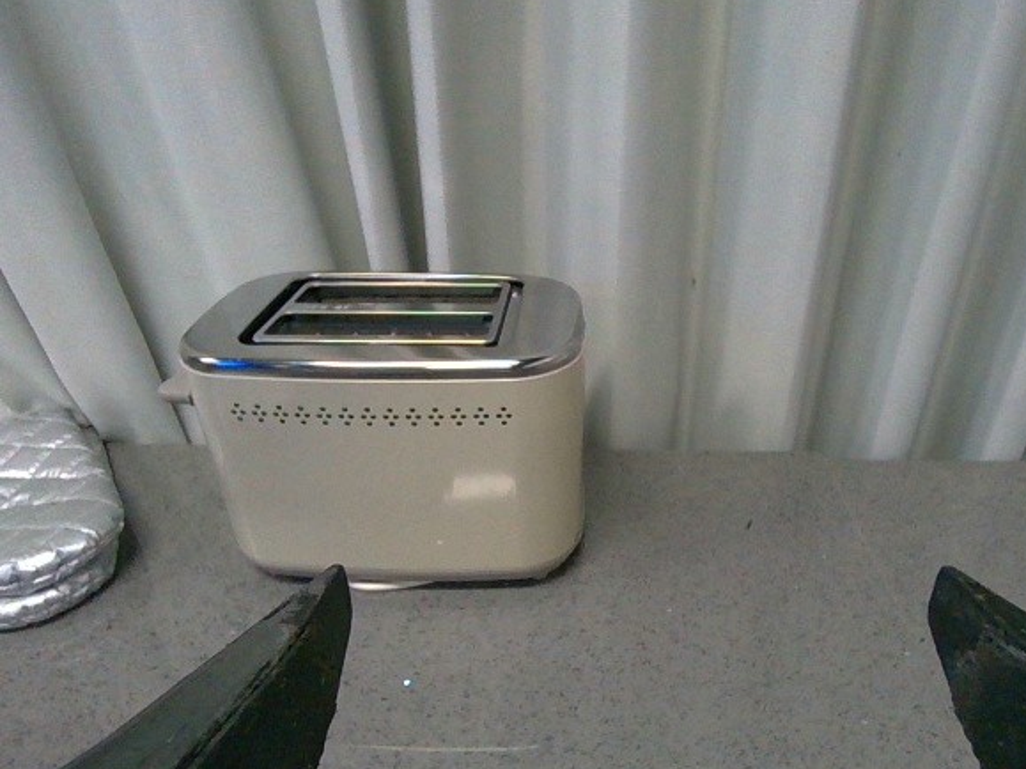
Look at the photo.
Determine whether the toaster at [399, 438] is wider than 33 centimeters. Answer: Nope
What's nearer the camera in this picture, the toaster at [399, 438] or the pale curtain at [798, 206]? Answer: toaster
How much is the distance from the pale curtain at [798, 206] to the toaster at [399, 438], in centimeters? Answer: 35.5
